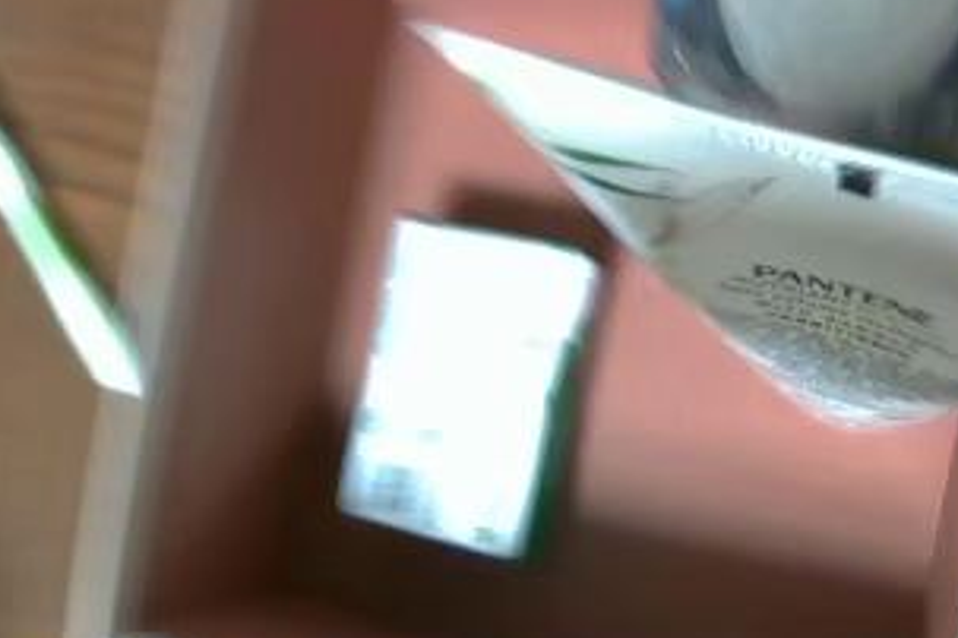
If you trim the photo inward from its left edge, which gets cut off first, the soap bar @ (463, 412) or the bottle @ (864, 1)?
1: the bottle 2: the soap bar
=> 2
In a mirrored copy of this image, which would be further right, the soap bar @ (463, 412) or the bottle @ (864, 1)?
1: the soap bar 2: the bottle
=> 1
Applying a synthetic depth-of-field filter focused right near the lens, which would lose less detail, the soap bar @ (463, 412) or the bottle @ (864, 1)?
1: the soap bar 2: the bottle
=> 2
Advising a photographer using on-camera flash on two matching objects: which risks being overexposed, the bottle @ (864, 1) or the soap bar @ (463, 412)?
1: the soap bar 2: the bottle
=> 2
